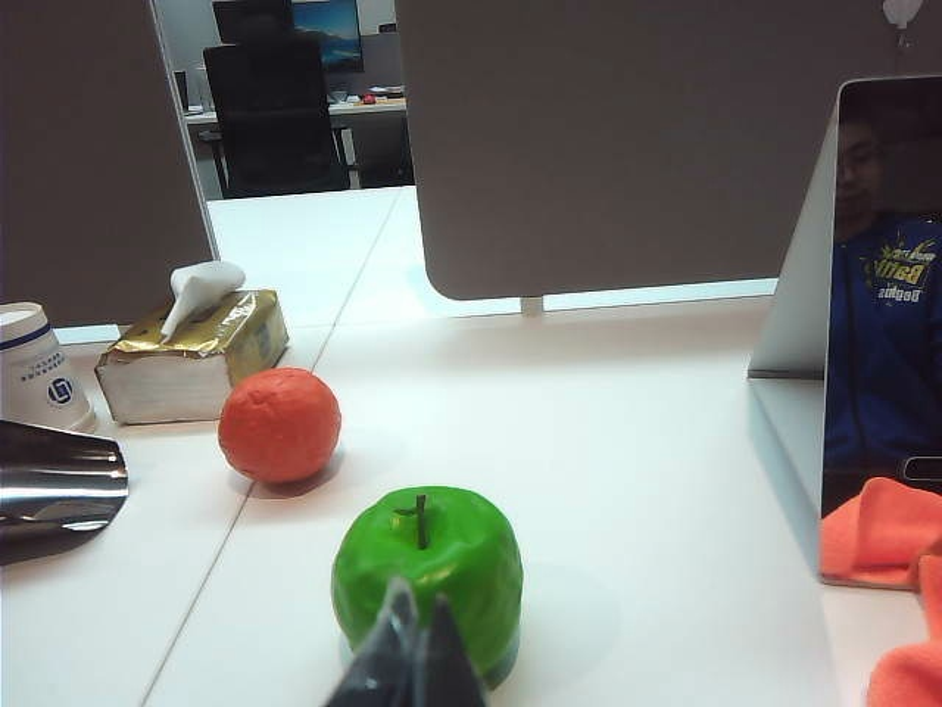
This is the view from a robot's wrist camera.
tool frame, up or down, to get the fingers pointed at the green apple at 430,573 down
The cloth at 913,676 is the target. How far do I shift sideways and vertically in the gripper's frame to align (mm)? right 166 millimeters / down 143 millimeters
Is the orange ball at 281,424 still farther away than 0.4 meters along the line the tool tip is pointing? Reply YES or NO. NO
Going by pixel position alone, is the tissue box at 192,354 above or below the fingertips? above
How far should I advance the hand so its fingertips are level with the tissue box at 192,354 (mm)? about 359 millimeters
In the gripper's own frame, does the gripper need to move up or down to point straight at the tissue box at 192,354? down
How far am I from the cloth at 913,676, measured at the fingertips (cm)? about 23.9 centimeters
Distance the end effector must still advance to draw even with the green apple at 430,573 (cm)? about 11.3 centimeters
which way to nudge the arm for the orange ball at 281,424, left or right left
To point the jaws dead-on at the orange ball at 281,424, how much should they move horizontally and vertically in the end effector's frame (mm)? left 110 millimeters / down 145 millimeters
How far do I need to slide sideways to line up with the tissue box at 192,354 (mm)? left 206 millimeters
